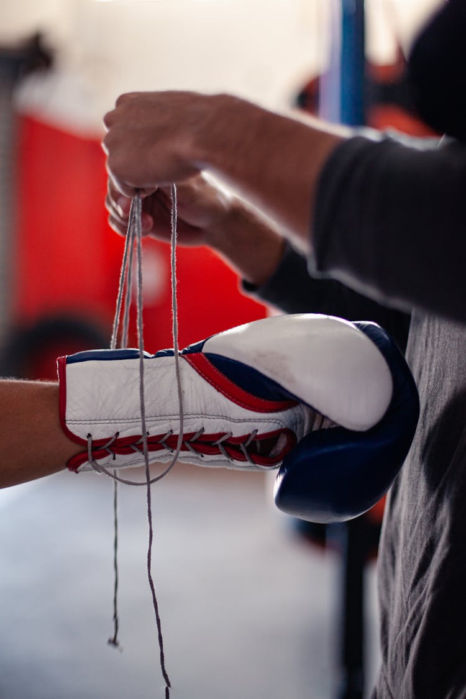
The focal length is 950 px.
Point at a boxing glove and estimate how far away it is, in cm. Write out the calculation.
Position in the image: (228, 395)
Edge pixels: (61, 417), (391, 375)
Apparent size = √((391 - 61)² + (417 - 375)²) = 333 px
Actual size ≈ 29.0 cm
Distance from the camera = focal length × actual size / apparent size = 950 × 29.0 / 333 = 82.7 cm
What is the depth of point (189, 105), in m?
0.721
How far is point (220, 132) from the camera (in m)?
0.682
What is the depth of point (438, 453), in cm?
77.1
